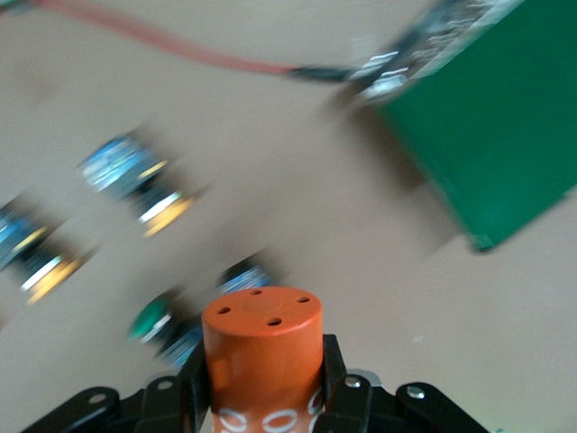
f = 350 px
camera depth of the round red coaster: Round red coaster not found
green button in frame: Yes
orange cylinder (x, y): (261, 347)
